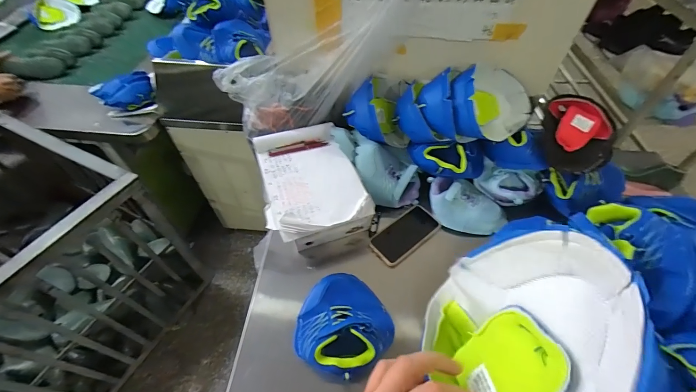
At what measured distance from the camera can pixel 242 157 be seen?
119.2cm

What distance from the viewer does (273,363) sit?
586 mm

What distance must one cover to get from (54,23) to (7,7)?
0.15 m

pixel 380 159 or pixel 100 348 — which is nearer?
pixel 380 159

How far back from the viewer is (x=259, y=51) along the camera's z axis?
2.937 feet

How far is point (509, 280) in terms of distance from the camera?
25.4 cm

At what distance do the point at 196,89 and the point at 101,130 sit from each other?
318 mm

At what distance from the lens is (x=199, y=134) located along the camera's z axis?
42.67 inches

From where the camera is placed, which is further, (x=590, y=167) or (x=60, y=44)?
(x=60, y=44)

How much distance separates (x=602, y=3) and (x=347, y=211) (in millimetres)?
1276

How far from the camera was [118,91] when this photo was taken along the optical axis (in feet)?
3.16

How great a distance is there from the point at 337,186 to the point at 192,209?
3.541 ft

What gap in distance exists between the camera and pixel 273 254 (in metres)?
0.70

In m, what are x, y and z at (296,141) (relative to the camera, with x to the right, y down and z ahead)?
(-0.122, -0.130, 0.755)

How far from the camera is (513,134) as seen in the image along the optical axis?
0.69 m

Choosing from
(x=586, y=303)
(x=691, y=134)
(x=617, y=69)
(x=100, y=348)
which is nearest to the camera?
(x=586, y=303)

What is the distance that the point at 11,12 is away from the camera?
4.284 feet

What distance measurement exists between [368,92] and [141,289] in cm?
95.2

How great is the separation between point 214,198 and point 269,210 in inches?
31.55

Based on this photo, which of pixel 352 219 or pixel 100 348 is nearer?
pixel 352 219

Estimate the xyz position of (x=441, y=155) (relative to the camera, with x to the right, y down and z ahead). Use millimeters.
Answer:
(211, -91, 718)

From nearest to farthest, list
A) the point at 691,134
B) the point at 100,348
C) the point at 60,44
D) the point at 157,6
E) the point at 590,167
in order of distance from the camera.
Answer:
the point at 590,167 < the point at 100,348 < the point at 60,44 < the point at 157,6 < the point at 691,134

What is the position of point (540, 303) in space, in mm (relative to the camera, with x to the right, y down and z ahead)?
(143, 80, 234)
